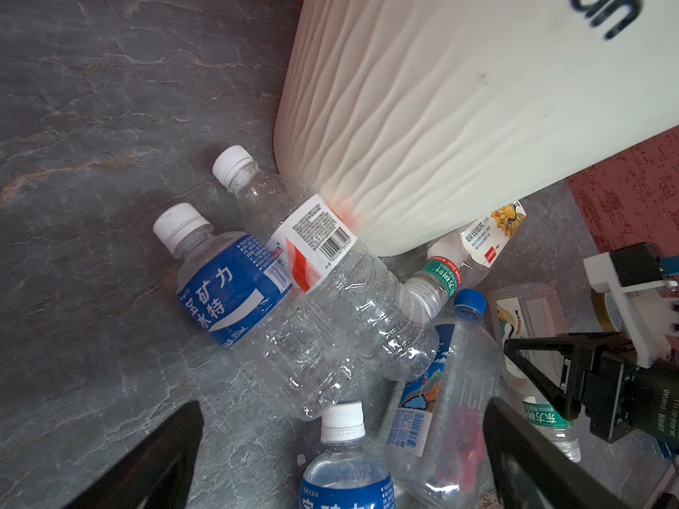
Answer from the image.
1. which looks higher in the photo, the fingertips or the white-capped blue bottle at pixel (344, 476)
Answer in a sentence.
The fingertips are higher in the photo.
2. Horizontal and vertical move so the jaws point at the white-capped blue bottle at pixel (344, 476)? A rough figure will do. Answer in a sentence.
To line the gripper up with the white-capped blue bottle at pixel (344, 476), it should move 0 centimetres to the right and 11 centimetres down.
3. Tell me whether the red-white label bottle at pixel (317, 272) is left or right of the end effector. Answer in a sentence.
With the gripper as reference, the red-white label bottle at pixel (317, 272) sits to the left.
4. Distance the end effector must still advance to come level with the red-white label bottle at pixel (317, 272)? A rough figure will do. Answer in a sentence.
In the gripper's forward direction, the gap from the tips to the red-white label bottle at pixel (317, 272) measures 12 centimetres.
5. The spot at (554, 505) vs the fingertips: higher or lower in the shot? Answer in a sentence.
The spot at (554, 505) is lower in the shot.
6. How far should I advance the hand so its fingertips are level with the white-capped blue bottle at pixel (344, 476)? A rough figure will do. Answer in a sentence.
For the fingertips to be even with the white-capped blue bottle at pixel (344, 476), the arm must advance 4 centimetres.
